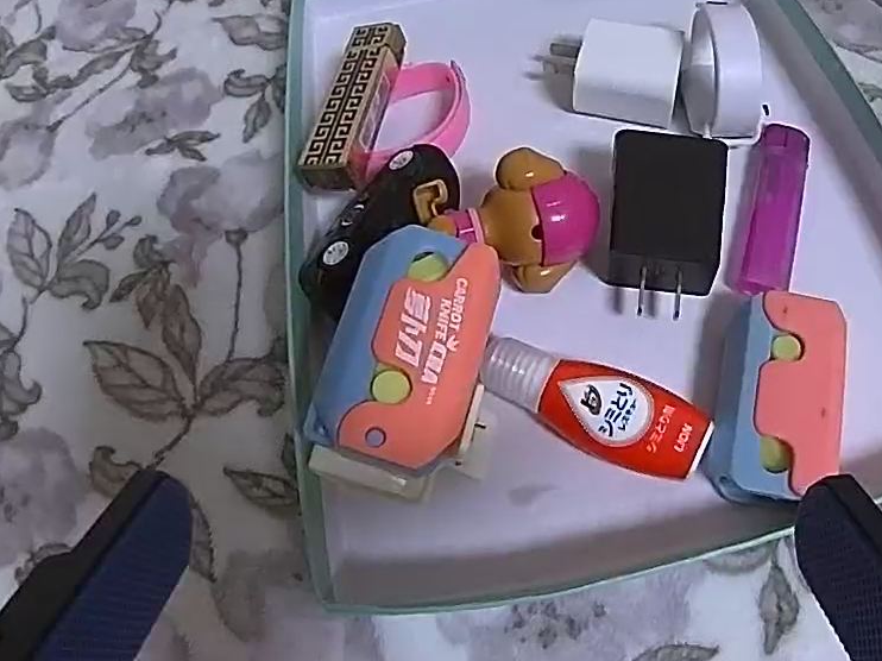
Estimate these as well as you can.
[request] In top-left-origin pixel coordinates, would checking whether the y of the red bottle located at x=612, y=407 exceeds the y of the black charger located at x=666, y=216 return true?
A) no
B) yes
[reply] B
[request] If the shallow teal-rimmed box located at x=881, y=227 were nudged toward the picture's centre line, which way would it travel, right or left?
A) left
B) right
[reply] A
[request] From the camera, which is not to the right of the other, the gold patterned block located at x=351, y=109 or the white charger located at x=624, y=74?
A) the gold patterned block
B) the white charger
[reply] A
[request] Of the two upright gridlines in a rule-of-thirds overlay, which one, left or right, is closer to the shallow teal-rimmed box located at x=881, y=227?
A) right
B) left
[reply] A
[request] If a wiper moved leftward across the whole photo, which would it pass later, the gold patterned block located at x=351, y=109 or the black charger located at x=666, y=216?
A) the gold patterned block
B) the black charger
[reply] A
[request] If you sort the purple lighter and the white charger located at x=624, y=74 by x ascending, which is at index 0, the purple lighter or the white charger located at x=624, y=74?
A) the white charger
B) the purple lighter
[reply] A
